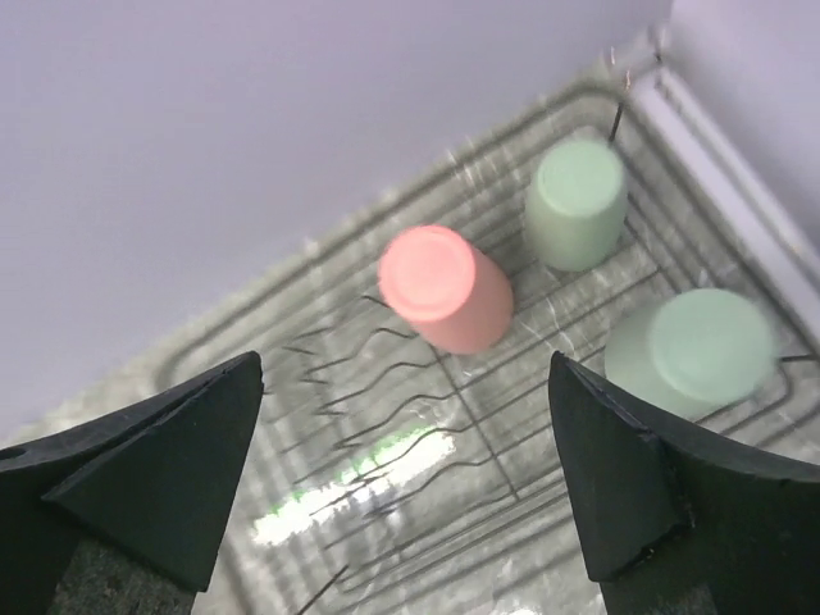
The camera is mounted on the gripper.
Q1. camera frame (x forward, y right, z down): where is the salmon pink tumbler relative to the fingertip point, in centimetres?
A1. (15.6, 1.8, -3.2)

